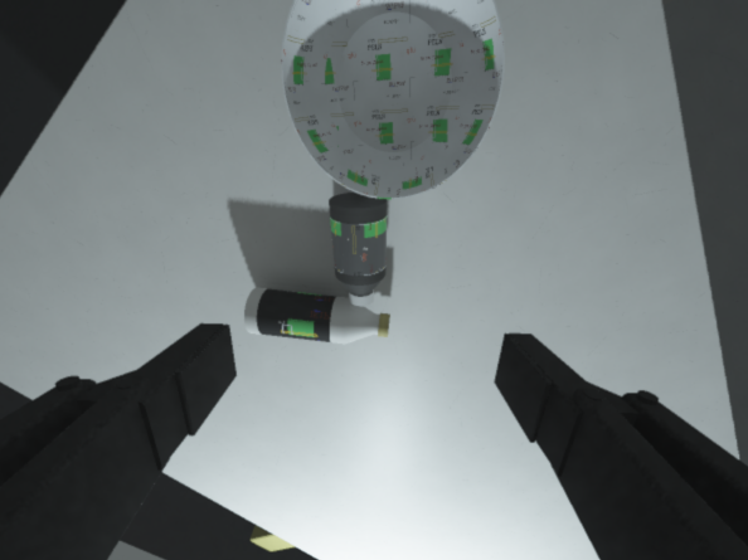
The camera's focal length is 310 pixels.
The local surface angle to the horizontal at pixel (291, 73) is 82°.
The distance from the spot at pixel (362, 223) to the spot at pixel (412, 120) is 10.5 cm.
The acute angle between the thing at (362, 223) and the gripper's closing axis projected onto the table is 87°.
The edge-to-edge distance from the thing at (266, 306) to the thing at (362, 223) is 0.5 cm.
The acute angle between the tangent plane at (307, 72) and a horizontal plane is 62°.
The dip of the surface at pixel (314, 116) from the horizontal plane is 62°.
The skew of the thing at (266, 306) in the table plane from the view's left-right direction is 4°.
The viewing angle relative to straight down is 30°.
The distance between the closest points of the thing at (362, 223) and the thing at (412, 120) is 1.4 cm.
